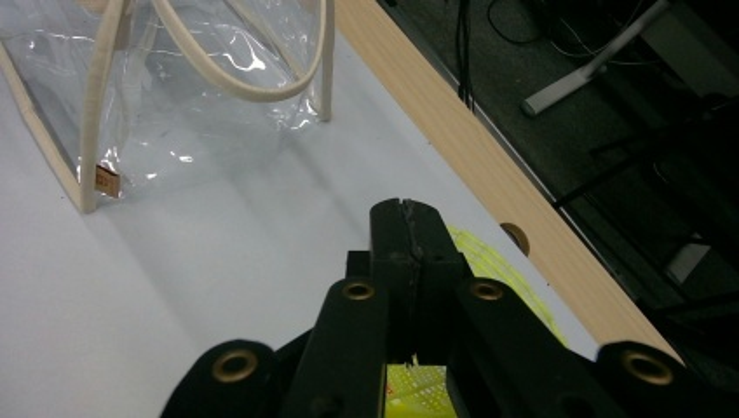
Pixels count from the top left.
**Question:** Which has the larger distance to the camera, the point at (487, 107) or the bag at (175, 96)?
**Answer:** The point at (487, 107)

